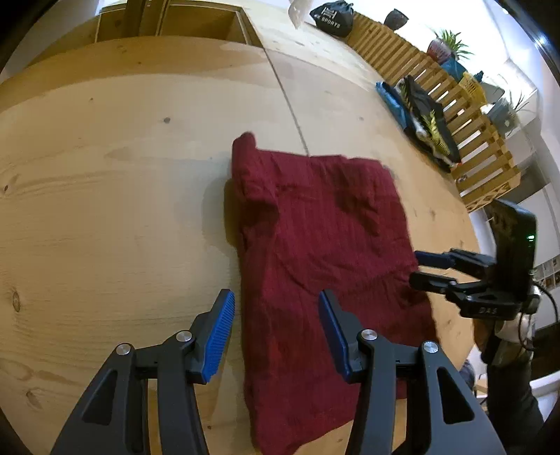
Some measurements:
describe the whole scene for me A wrist or gripper camera looks down at a light wood table with a crumpled dark red cloth in the middle. Two black gripper fingers with blue tips come in from the bottom, and another black gripper is at the cloth's right edge. Slatted wood, potted plants and some dark items are in the background at the upper right.
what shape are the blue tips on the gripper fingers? They're pointed wedges that taper to a narrow tip.
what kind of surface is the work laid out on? It's a smooth, light-coloured wooden tabletop with visible grain and a few knots.
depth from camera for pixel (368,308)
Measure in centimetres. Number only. 16.3
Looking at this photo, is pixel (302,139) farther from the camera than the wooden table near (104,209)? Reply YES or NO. YES
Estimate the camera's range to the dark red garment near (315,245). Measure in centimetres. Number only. 16.2
